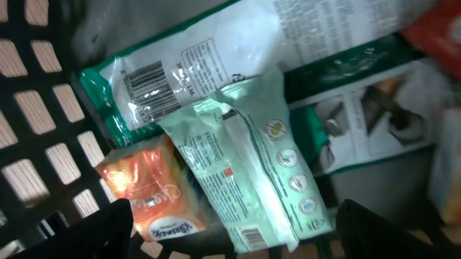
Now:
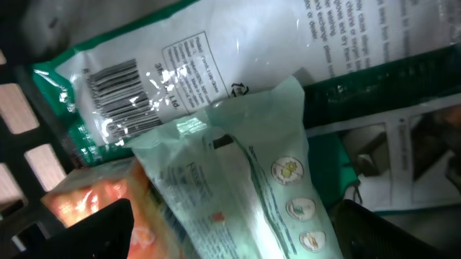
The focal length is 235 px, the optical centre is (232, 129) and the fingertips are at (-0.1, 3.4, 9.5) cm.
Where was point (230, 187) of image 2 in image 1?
[236, 148]
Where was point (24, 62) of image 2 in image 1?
[74, 68]
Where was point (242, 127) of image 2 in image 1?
[242, 103]
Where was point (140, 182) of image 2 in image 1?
[169, 149]
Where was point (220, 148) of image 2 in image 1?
[227, 119]
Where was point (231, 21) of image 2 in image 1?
[230, 30]
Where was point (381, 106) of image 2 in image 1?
[337, 83]
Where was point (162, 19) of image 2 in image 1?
[180, 31]
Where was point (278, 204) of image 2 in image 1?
[271, 157]
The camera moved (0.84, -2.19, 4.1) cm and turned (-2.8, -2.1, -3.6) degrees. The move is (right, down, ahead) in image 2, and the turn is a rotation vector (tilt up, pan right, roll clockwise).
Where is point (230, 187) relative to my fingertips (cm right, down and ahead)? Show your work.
Match in image 1: (236, 148)
Lens distortion: small
With the camera's turn undone = (236, 148) rotated by (2.8, 2.1, 3.6) degrees = (244, 137)
Parallax in y = 137 - 187 = -50 px
Pixels from centre = 137 - 129 = 8 px
Depth = (focal length · move down - pixels from centre · move ahead) / parallax = (235 · (-2.19) - 8 · 4.1) / (-50) = (-514.65 - 32.8) / (-50) = -547.45 / (-50) = 10.9 cm
Right of the camera = (x - centre x) · depth / focal length = (230 - 232) · 10.9 / 235 = -0.1 cm
Down from the camera = (y - centre y) · depth / focal length = (187 - 129) · 10.9 / 235 = 2.7 cm
Offset = (right, down, depth) - fingertips = (-0.1, 2.7, 10.9) - (-0.1, 3.4, 9.5) = (0.0, -0.7, 1.4) cm
Would the fingertips close on that exact spot? no
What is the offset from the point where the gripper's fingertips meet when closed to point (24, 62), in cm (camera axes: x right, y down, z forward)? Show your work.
Match in image 1: (74, 68)
Lens distortion: small
With the camera's turn undone = (74, 68) rotated by (2.8, 2.1, 3.6) degrees = (88, 48)
Parallax in x = 88 - 24 = 64 px
Pixels from centre = 88 - 232 = -144 px
Depth = (focal length · move right - pixels from centre · move ahead) / parallax = (235 · 0.84 - (-144) · 4.1) / 64 = (197.4 - (-590.4)) / 64 = 787.8 / 64 = 12.3 cm
Right of the camera = (x - centre x) · depth / focal length = (24 - 232) · 12.3 / 235 = -10.9 cm
Down from the camera = (y - centre y) · depth / focal length = (62 - 129) · 12.3 / 235 = -3.5 cm
Offset = (right, down, depth) - fingertips = (-10.9, -3.5, 12.3) - (-0.1, 3.4, 9.5) = (-10.8, -6.9, 2.8) cm
Would the fingertips close on that exact spot? no
